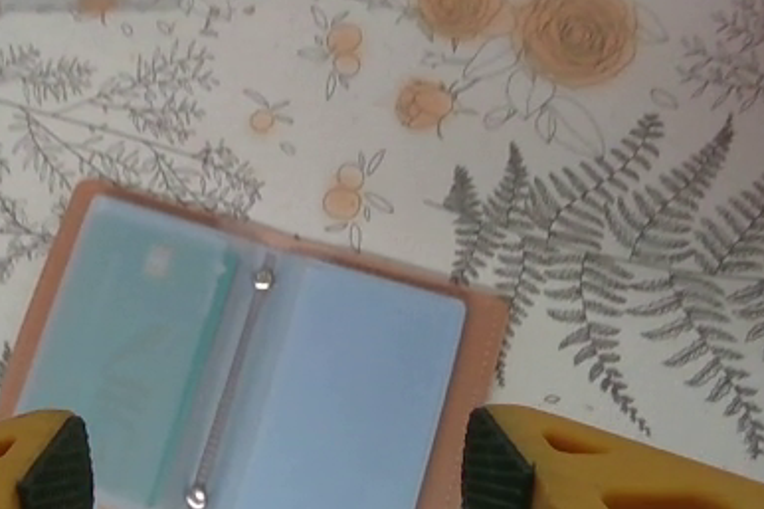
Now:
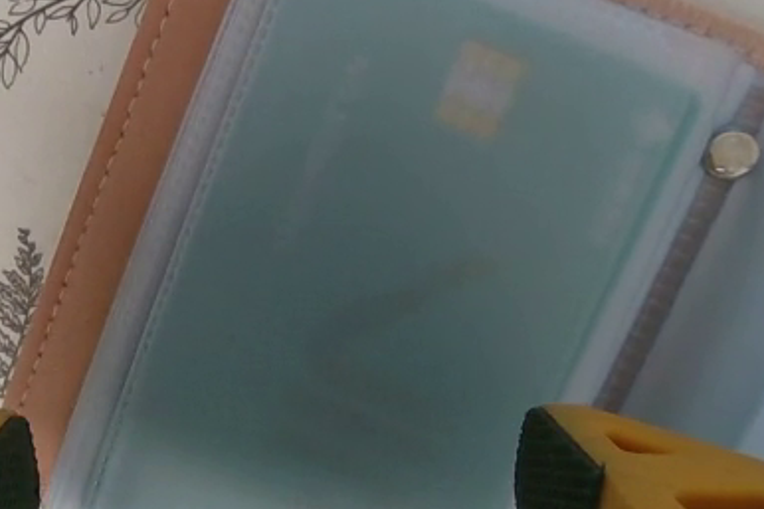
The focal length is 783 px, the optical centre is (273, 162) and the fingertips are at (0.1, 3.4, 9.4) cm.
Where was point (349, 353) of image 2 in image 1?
[116, 369]
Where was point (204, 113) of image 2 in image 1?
[65, 281]
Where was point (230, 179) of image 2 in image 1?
[72, 303]
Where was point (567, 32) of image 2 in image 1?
[188, 238]
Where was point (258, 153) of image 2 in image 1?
[81, 293]
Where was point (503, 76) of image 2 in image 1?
[165, 255]
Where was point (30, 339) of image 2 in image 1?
[3, 385]
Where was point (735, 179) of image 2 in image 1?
[265, 289]
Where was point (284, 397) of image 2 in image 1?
[92, 391]
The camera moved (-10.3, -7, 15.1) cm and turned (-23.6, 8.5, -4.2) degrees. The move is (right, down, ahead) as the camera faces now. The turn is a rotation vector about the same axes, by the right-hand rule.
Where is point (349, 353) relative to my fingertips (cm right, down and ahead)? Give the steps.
In image 1: (116, 369)
Lens distortion: small
Corrected for the turn = (116, 369) rotated by (23.6, -8.5, 4.2) degrees = (-10, 26)
Parallax in x = -10 − 349 = -359 px
Pixels from centre = -10 − 273 = -283 px
Depth = (focal length × move right − pixels from centre × move ahead) ÷ parallax = (783 × (-10.3) − (-283) × 15.1) ÷ (-359) = (-8064.9 − (-4273.3)) ÷ (-359) = -3791.6 ÷ (-359) = 10.6 cm
Right of the camera = (x − centre x) × depth ÷ focal length = (349 − 273) × 10.6 ÷ 783 = 1.0 cm
Down from the camera = (y − centre y) × depth ÷ focal length = (353 − 162) × 10.6 ÷ 783 = 2.6 cm
From the fingertips = (right, down, depth) − fingertips = (1.0, 2.6, 10.6) − (0.1, 3.4, 9.4) = (0.9, -0.8, 1.2) cm
Between the fingers? maybe
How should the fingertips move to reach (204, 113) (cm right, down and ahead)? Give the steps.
In image 1: (65, 281)
Lens distortion: small
Corrected for the turn = (65, 281) rotated by (23.6, -8.5, 4.2) degrees = (-71, -72)
Parallax in x = -71 − 204 = -275 px
Pixels from centre = -71 − 273 = -344 px
Depth = (focal length × move right − pixels from centre × move ahead) ÷ parallax = (783 × (-10.3) − (-344) × 15.1) ÷ (-275) = (-8064.9 − (-5194.4)) ÷ (-275) = -2870.5 ÷ (-275) = 10.4 cm
Right of the camera = (x − centre x) × depth ÷ focal length = (204 − 273) × 10.4 ÷ 783 = -0.9 cm
Down from the camera = (y − centre y) × depth ÷ focal length = (113 − 162) × 10.4 ÷ 783 = -0.7 cm
From the fingertips = (right, down, depth) − fingertips = (-0.9, -0.7, 10.4) − (0.1, 3.4, 9.4) = (-1.0, -4.1, 1.0) cm
Between the fingers? no
